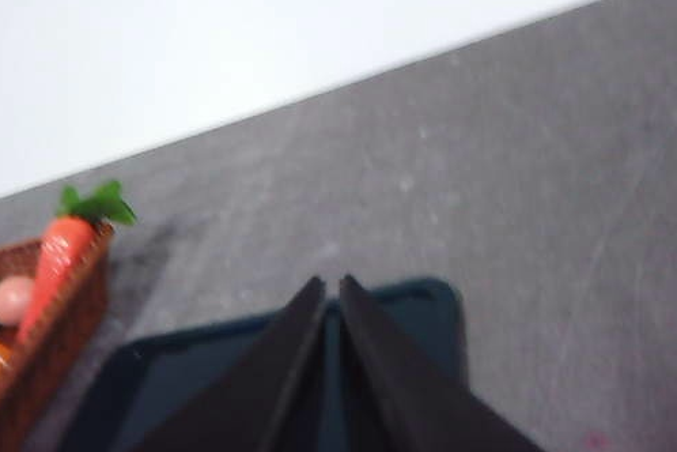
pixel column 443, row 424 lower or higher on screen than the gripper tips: Lower.
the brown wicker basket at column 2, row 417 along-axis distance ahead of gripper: 20cm.
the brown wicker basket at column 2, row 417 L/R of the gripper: Left.
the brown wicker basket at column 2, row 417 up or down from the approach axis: Down.
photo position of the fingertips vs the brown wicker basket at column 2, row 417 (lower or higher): Higher.
